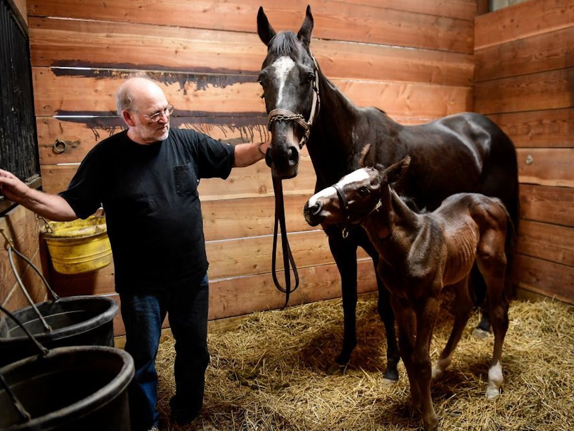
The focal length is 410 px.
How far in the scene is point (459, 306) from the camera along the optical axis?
7.92 feet

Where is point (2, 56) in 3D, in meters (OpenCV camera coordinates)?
(-1.29, -0.72, 1.91)

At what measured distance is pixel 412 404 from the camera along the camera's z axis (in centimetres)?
211

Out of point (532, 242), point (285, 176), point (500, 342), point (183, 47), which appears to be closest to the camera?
point (285, 176)

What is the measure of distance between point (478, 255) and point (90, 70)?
106 inches

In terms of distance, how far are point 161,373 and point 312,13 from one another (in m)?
2.90

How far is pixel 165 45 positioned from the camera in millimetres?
2902

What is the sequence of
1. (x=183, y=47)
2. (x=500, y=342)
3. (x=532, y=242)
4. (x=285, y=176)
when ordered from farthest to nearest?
(x=532, y=242)
(x=183, y=47)
(x=500, y=342)
(x=285, y=176)

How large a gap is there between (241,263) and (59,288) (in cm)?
125

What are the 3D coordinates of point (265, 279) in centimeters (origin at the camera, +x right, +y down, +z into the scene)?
(-17, 52, 335)

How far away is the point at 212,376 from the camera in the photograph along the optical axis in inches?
104

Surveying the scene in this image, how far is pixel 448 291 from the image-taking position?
375cm

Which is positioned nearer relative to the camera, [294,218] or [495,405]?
[495,405]

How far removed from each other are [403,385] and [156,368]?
1574 mm

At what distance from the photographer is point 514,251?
2.53 m

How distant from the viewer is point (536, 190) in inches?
136

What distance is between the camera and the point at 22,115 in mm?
2315

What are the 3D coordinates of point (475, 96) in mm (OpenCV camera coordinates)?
(1862, -1173, 3985)

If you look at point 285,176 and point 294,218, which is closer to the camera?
point 285,176

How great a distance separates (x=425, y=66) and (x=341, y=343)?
2.58m

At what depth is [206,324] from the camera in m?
2.12

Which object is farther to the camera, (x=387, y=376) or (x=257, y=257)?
(x=257, y=257)

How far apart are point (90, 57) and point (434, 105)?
9.50ft
